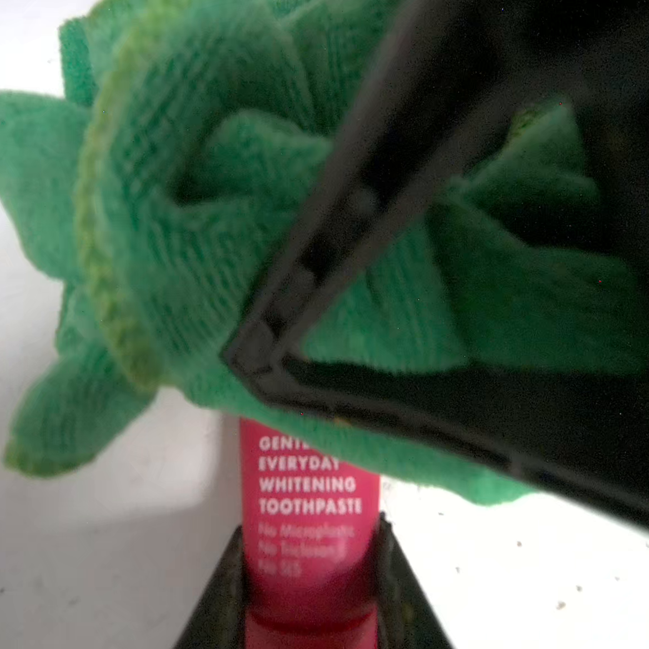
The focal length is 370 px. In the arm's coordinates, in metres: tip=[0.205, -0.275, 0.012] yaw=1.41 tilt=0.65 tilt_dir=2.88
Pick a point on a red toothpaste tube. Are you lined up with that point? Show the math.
Red toothpaste tube: at (309, 490)
Spot straight below the gripper: (306, 538)
Error right in the picture ≈ 0.000 m
Error up in the picture ≈ 0.015 m
Picture right, in the arm's axes = (cos(yaw), sin(yaw)) = (cos(1.41), sin(1.41)) = (0.160, 0.987)
Picture up, in the arm's axes = (-sin(yaw), cos(yaw)) = (-0.987, 0.160)
Move = error right × picture right + error up × picture up = 0.000 × (0.160, 0.987) + 0.015 × (-0.987, 0.160) = (-0.015, 0.002) m
Goal = tip + move = (0.205, -0.275) + (-0.015, 0.002) = (0.190, -0.273) m
Length of the move = √((-0.015)² + 0.002²) = 0.015 m
Lined up (within 0.02 m)? 0.015 < 0.02, so yes
